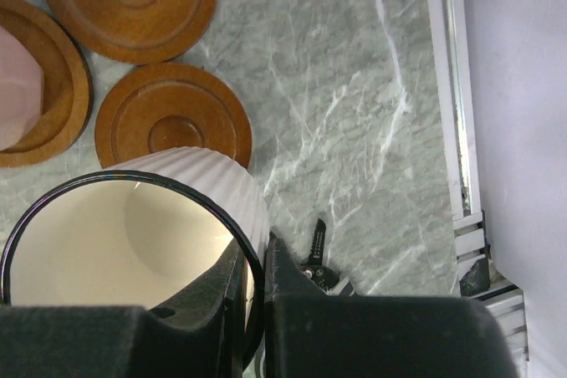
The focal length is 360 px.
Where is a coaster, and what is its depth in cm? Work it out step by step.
Pixel: (171, 108)
Endpoints: (98, 115), (246, 114)
Size in pixels = sqrt((246 - 98)^2 + (115 - 114)^2) = 148 px
Physical size ≈ 10.2 cm
Distance = focal length * physical size / size in pixels = 360 * 10.2 / 148 = 24.8 cm
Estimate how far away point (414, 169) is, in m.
0.308
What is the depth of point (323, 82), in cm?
27.5
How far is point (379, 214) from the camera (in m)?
0.315
